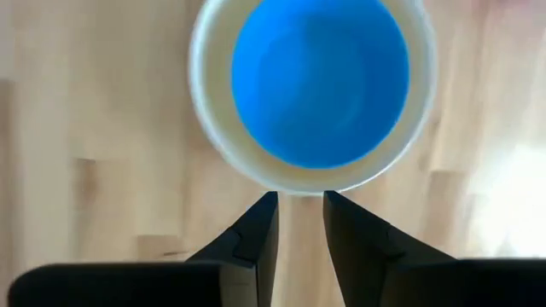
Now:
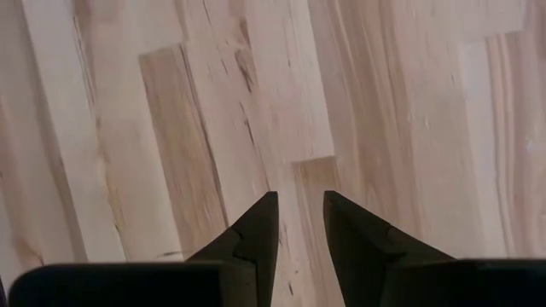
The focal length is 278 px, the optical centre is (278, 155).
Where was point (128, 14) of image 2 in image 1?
[132, 200]
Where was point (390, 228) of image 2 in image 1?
on the gripper
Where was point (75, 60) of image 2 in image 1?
[61, 224]
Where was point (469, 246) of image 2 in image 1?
out of view
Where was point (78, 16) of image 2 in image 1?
[76, 186]
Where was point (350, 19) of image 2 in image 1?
[313, 253]
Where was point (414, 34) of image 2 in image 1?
hidden
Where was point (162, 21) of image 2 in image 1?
[164, 215]
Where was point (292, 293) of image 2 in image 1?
out of view
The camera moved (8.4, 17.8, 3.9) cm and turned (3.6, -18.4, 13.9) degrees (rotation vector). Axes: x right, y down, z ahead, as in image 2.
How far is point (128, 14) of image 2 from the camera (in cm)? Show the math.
Match in image 1: (132, 200)
Lens distortion: small
With the camera's turn undone = (132, 200) rotated by (-3.6, 18.4, -13.9) degrees = (246, 234)
Shift in y = 234 - 14 = 220 px
Pixels from centre = 234 - 155 = 79 px
Depth = (focal length * move down - pixels from centre * move ahead) / shift = (278 * 17.8 - 79 * 3.9) / 220 = (4948.4 - 308.1) / 220 = 4640.3 / 220 = 21.1 cm
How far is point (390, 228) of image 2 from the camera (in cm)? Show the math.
Match in image 1: it moves with the camera, so can't triangulate
Depth by eye ≈ 7.3 cm
